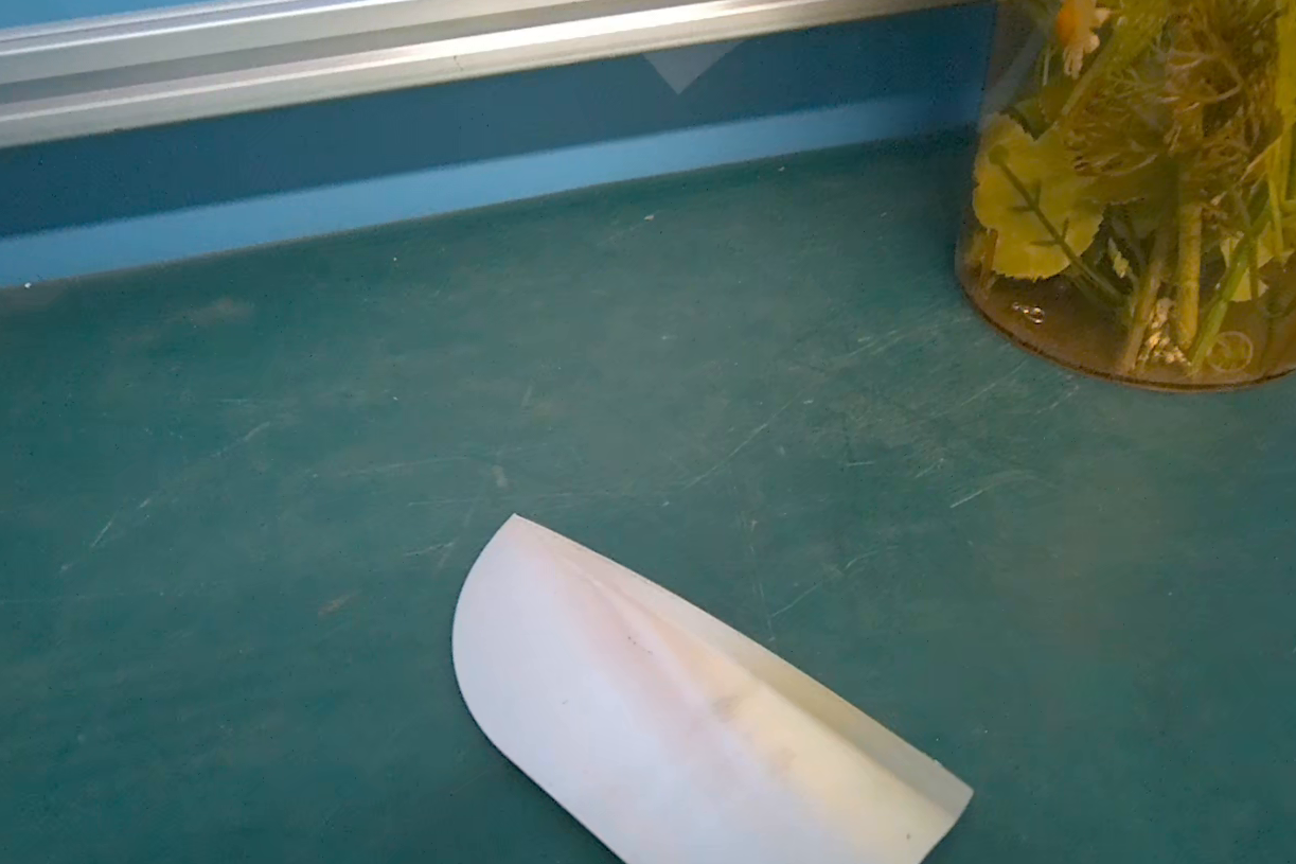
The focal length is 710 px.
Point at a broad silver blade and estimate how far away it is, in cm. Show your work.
Position in the image: (728, 774)
Endpoints: (605, 842), (751, 642)
Span in the image = √((751 − 605)² + (842 − 642)²) = 248 px
Real span ≈ 5.6 cm
Distance = focal length × real span ÷ span in the image = 710 × 5.6 ÷ 248 = 16.0 cm
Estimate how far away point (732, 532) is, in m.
0.215
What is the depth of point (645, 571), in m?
0.208
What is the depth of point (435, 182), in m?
0.358
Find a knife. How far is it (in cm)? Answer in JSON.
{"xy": [777, 814], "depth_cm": 15.2}
